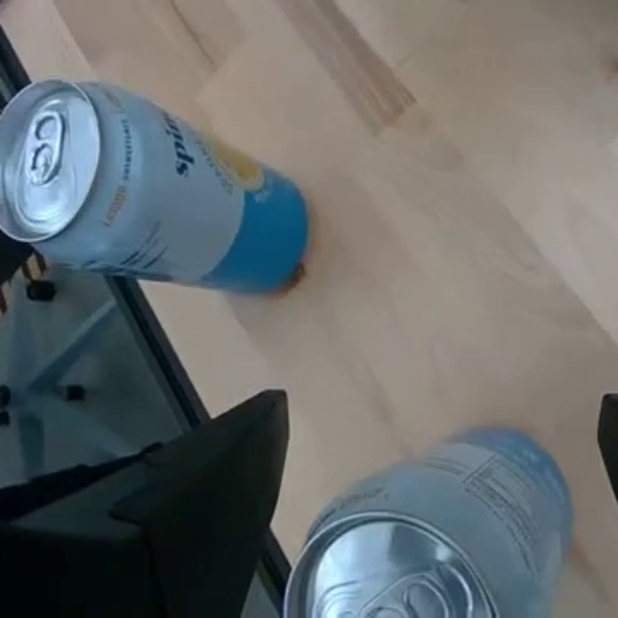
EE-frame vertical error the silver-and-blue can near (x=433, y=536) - 3.6 cm down
